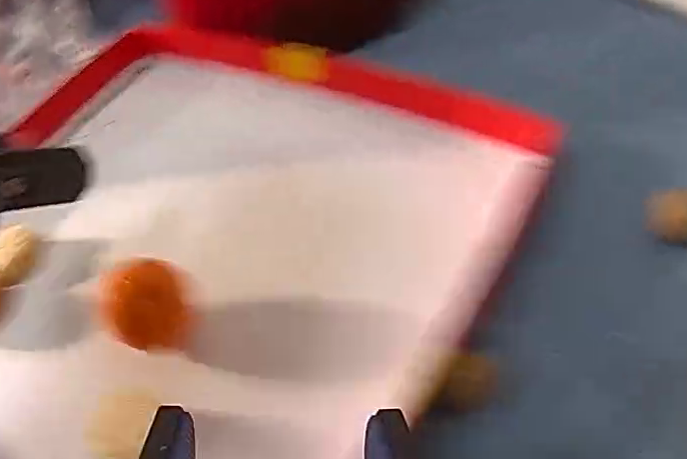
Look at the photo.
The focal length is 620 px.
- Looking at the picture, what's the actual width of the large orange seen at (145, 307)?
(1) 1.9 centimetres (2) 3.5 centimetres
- (2) 3.5 centimetres
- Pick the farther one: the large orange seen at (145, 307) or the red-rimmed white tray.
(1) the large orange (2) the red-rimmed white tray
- (2) the red-rimmed white tray
